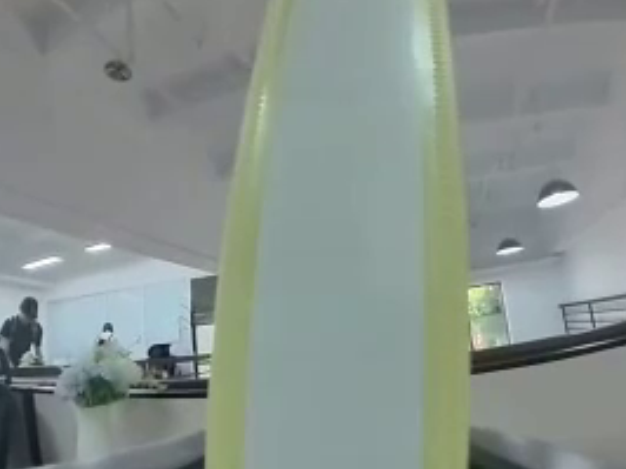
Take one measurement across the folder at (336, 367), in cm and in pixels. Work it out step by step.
True size ≈ 4.5 cm
Edge pixels: (212, 367), (469, 367)
Apparent size = 469 − 212 = 257 px
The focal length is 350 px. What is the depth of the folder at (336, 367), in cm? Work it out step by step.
Distance from the camera = focal length × true size ÷ apparent size = 350 × 4.5 ÷ 257 = 6.1 cm
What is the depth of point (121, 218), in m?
3.327
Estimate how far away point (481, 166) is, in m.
5.089
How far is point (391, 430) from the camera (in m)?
0.056
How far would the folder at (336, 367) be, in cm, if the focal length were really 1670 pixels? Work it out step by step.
Distance from the camera = focal length × true size ÷ apparent size = 1670 × 4.5 ÷ 257 = 29.2 cm
